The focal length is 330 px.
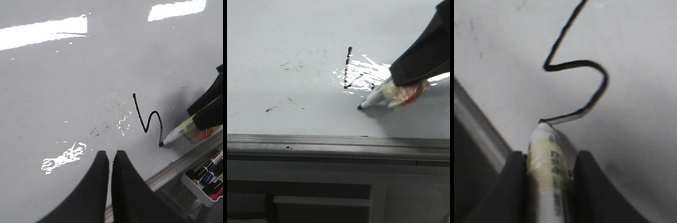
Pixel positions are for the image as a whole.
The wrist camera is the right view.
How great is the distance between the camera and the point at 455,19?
222 millimetres

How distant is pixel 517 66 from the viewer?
191 mm

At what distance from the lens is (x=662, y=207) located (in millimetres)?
151

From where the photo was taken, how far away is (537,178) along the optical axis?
9.5cm

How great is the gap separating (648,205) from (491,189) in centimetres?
9.1

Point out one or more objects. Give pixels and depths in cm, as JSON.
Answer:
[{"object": "white marker", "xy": [550, 177], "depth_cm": 9.3}]

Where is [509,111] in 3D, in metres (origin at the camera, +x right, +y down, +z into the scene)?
(-0.034, 0.000, 0.201)

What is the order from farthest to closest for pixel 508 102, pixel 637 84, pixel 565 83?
1. pixel 508 102
2. pixel 565 83
3. pixel 637 84

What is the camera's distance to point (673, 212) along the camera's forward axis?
0.149 meters

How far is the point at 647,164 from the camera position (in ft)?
0.498

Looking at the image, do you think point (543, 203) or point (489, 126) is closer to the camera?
point (543, 203)

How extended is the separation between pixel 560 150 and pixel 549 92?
76 millimetres

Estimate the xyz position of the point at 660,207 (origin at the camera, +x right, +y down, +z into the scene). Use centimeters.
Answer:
(4.2, 4.3, 15.2)

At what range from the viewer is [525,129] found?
0.195 m

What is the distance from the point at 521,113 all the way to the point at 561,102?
0.103 ft

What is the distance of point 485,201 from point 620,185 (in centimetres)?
9.3

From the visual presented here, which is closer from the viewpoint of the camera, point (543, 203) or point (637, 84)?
point (543, 203)

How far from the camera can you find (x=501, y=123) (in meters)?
0.206
